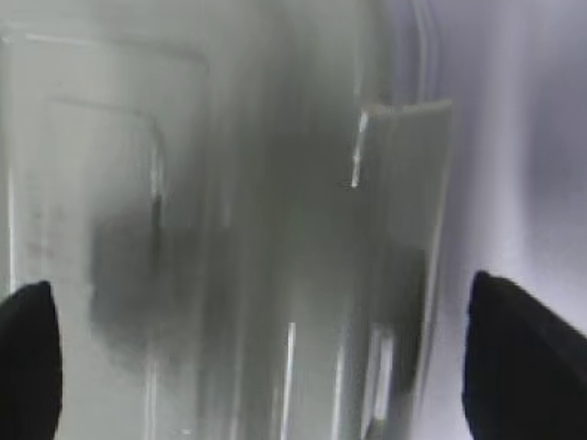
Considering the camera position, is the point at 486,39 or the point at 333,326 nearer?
the point at 333,326

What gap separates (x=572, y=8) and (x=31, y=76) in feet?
0.314

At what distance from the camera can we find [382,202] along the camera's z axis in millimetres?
101

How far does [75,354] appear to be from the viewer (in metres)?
0.136

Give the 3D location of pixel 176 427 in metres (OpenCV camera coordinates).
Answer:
(-0.020, 0.034, 0.123)

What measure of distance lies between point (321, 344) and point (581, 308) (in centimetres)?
6.0

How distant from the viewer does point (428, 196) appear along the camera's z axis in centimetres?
10.8

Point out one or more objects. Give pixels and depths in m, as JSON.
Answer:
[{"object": "lunch box lid", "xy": [192, 220], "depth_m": 0.111}]

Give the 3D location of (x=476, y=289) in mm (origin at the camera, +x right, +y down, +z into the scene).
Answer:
(28, 11, 116)

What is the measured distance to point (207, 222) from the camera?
109mm

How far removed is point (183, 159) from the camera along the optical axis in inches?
4.30

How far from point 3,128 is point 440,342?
9.9 cm

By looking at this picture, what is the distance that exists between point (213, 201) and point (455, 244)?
0.209 ft

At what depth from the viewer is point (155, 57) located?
4.24 inches

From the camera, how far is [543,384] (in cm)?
9.4

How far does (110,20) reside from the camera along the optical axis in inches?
4.38

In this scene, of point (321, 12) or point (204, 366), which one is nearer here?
point (321, 12)
